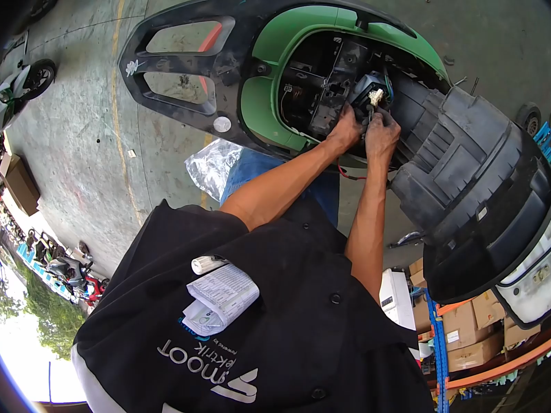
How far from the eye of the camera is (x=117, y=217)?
2098mm

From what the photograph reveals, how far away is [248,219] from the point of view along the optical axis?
30.1cm

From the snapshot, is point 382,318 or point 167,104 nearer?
point 382,318

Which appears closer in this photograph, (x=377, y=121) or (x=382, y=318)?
(x=382, y=318)

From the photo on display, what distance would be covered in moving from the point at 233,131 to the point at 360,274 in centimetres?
33.8

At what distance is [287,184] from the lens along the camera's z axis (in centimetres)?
34.2

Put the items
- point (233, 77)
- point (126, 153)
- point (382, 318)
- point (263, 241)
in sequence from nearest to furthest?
point (263, 241), point (382, 318), point (233, 77), point (126, 153)

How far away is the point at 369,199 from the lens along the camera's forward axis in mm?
361

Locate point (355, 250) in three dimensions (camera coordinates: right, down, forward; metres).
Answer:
(0.142, 0.080, 0.355)

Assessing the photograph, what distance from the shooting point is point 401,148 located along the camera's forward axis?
1.360 feet

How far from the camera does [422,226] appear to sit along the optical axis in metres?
0.329

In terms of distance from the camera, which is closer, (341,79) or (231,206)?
(231,206)

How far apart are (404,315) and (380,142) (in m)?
2.783

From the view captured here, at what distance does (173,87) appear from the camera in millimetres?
1031

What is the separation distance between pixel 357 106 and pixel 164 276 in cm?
48.0

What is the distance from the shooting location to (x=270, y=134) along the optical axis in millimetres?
470

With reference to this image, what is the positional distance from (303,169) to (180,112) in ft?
0.794

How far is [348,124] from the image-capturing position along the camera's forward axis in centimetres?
41.1

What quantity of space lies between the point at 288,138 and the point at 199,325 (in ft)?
1.376

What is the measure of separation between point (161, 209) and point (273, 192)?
6.55 inches

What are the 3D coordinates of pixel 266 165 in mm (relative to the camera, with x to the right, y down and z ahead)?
(-20, -94, 484)

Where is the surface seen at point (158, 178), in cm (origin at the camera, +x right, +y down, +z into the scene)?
(-99.4, -23.3, 159.8)

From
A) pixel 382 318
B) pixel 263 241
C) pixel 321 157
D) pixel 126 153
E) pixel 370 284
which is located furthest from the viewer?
pixel 126 153
